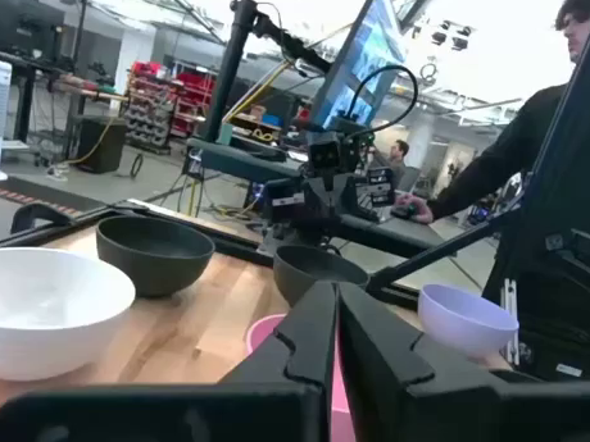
Between the surface at column 128, row 76 and the surface at column 334, row 159, which is at greater depth? the surface at column 128, row 76
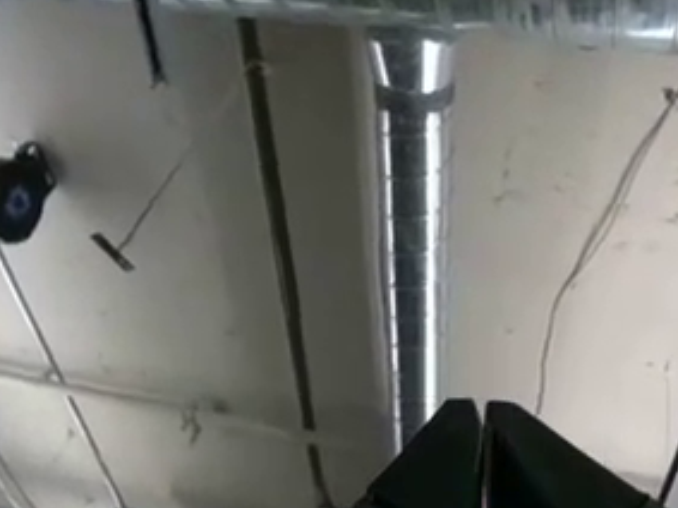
Between the surface at column 343, row 386 and the surface at column 192, row 168, which is at greater depth? the surface at column 343, row 386
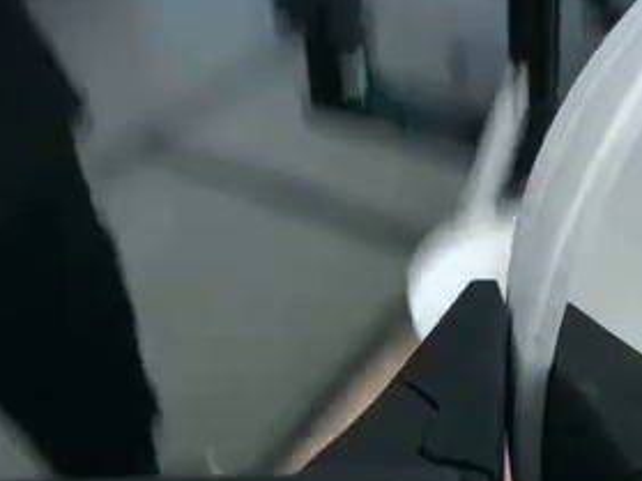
Between the surface at column 505, row 314 and the surface at column 196, row 330, which is at greater depth? the surface at column 196, row 330
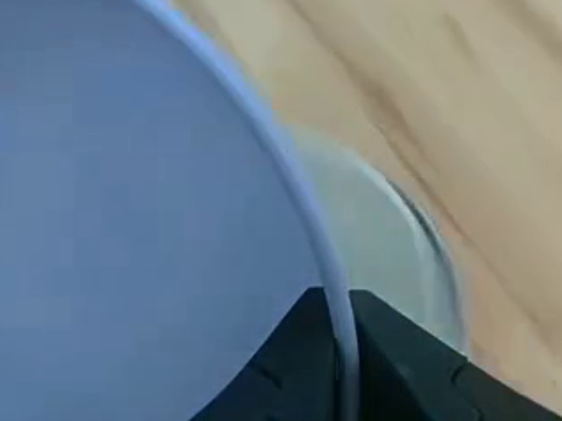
Between the surface at column 96, row 254 and the surface at column 532, row 137, which is at greater depth? the surface at column 532, row 137
